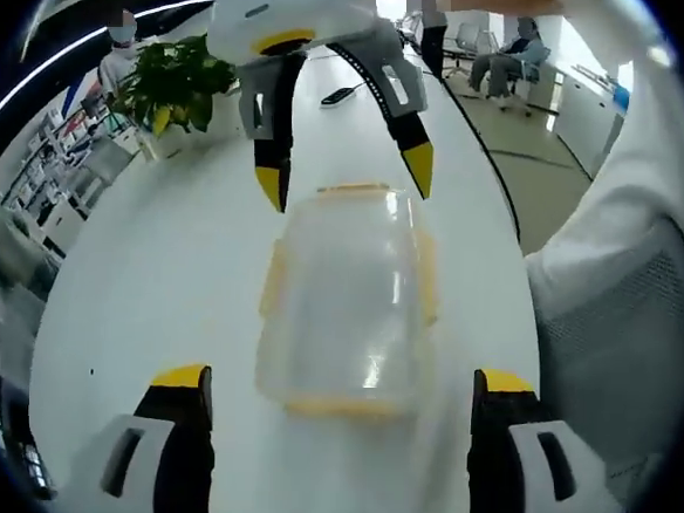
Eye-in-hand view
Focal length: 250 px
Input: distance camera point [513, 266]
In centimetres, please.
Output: 22 centimeters.
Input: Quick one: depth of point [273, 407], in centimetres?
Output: 18 centimeters.
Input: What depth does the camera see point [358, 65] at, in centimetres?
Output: 11 centimeters.
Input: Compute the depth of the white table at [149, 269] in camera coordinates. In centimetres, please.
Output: 31 centimeters.
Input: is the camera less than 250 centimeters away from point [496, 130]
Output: Yes.
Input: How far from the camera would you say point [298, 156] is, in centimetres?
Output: 40 centimeters.
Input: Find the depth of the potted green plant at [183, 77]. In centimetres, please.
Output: 32 centimeters.
